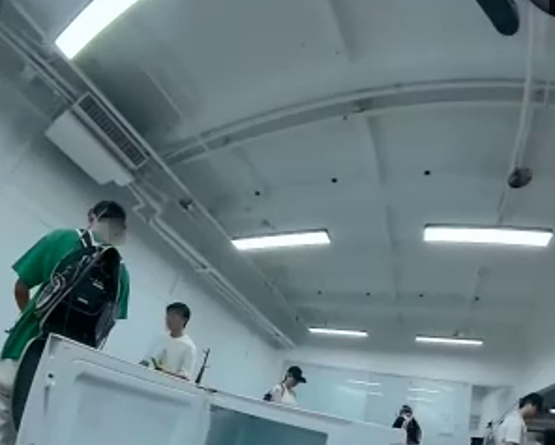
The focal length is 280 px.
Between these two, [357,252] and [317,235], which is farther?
[357,252]

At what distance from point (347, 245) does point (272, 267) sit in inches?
60.02

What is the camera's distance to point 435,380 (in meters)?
4.41

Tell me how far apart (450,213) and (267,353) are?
14.609 ft

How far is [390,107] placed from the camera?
7.776ft

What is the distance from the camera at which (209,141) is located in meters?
3.18

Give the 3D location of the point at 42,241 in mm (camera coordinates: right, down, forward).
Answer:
(-1061, 17, 1087)

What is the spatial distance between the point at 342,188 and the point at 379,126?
36.96 inches

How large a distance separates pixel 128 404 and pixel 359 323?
5.99m

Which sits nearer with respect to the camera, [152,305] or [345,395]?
[152,305]

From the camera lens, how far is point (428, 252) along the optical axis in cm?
385.7

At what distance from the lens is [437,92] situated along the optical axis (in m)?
2.18

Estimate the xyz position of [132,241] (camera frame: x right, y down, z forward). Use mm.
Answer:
(-1898, 171, 3523)

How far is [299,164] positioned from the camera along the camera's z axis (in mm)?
3373

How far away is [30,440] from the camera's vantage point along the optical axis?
0.24 metres

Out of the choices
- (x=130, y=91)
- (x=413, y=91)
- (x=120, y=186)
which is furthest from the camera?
(x=120, y=186)

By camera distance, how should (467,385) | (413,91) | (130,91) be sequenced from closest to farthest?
(413,91) < (130,91) < (467,385)

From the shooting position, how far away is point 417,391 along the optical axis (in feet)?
14.38

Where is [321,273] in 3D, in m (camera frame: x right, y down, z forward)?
(0.799, 0.891, 5.035)

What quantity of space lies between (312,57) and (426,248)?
2892mm

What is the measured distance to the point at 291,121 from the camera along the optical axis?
109.40 inches

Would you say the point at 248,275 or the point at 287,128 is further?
the point at 248,275

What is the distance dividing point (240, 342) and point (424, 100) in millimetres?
4700
